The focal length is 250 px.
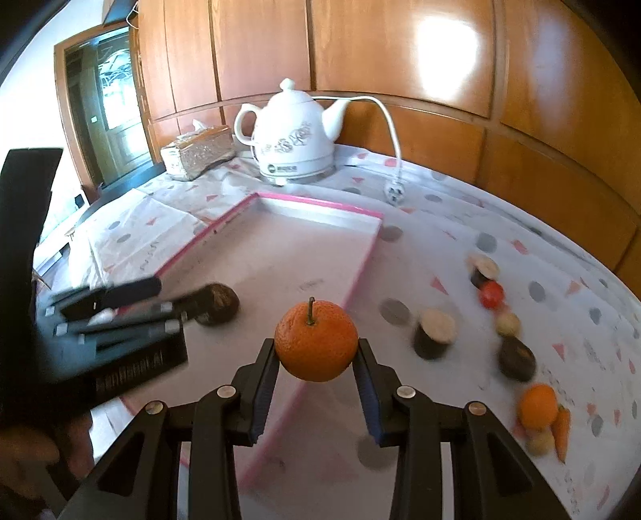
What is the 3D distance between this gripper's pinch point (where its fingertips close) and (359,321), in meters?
0.087

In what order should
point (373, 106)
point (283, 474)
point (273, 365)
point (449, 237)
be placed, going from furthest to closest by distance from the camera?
point (373, 106) → point (449, 237) → point (283, 474) → point (273, 365)

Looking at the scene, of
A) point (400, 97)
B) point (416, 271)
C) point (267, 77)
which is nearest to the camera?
point (416, 271)

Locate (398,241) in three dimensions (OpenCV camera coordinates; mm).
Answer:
(101, -45, 281)

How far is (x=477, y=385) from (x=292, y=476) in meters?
0.160

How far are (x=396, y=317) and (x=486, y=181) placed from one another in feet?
1.169

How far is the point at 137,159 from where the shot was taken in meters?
2.912

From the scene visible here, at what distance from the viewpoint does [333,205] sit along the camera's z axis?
30.1 cm

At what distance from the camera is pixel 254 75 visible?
1.586 ft

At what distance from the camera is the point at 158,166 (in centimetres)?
70.2

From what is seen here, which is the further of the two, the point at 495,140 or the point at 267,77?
the point at 267,77

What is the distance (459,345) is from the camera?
0.187 metres

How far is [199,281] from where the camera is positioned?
248 mm

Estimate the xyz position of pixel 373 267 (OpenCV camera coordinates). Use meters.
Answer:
(0.063, -0.012, 0.255)

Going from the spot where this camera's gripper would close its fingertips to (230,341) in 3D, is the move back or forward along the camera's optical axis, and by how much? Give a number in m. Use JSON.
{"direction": "forward", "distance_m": 0.067}

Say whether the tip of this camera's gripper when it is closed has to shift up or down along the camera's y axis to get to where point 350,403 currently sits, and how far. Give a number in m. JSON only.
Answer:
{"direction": "down", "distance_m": 0.053}

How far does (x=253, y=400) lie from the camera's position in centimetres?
7.2

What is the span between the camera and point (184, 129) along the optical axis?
813 millimetres

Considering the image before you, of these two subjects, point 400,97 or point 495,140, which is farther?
point 400,97

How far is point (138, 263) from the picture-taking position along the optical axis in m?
0.289

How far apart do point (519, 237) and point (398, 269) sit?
25.5 cm

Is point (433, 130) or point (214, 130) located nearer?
point (433, 130)

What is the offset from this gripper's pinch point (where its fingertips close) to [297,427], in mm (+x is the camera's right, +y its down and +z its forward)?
(-13, 66, 17)

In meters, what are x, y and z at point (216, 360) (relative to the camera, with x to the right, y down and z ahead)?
(-0.080, 0.067, 0.183)

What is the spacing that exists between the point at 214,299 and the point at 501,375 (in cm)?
26.5

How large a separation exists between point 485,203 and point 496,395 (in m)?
0.351

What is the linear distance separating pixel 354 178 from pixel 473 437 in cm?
44.2
